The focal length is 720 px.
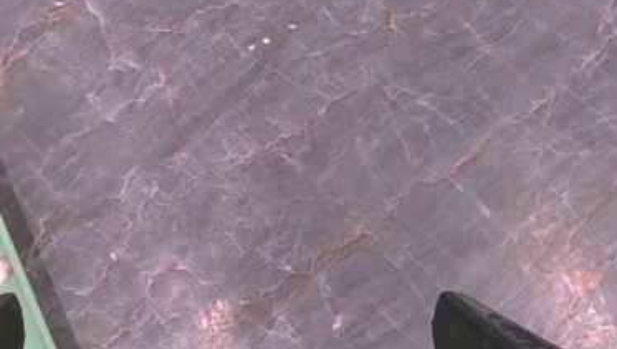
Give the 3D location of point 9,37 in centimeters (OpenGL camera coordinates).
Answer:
(-14.5, 6.6, -33.8)

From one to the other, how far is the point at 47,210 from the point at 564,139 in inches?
9.26

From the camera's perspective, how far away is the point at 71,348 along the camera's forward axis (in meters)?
0.32

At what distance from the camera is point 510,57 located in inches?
12.88

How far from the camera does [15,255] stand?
31.3 cm

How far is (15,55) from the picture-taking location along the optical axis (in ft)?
1.11

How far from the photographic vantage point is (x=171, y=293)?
321 millimetres

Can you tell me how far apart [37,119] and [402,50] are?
0.17 metres

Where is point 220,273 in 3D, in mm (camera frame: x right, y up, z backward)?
(-40, -45, -321)

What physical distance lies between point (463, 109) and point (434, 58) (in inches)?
1.04

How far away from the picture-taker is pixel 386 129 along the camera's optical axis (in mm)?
326

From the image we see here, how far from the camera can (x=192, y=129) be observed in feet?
1.08

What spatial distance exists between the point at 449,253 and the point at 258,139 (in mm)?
98

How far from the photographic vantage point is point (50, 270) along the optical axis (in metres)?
0.32

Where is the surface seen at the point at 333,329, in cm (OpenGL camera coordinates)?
(1.0, -6.9, -31.6)

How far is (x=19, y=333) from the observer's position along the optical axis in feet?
0.46

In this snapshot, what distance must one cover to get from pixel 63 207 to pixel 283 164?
0.10 metres

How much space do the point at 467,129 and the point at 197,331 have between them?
0.15m
